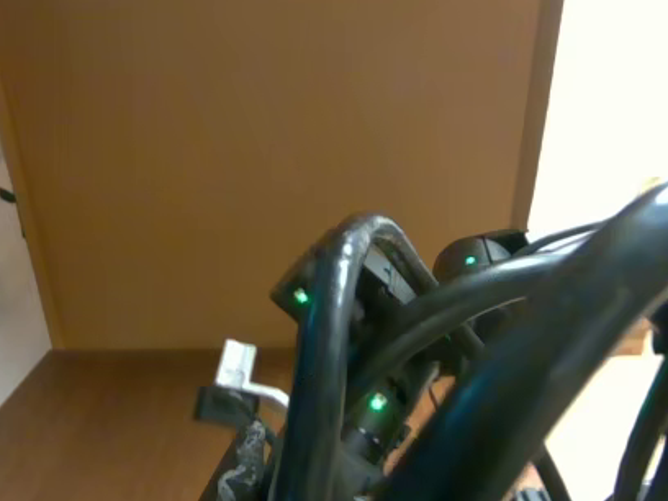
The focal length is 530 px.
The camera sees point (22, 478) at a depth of 0.66 meters.
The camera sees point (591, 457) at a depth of 0.74 meters.
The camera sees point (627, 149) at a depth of 2.43 meters.
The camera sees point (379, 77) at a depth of 0.82 meters.
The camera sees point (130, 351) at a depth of 0.97 meters.
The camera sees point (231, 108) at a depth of 0.83 meters.
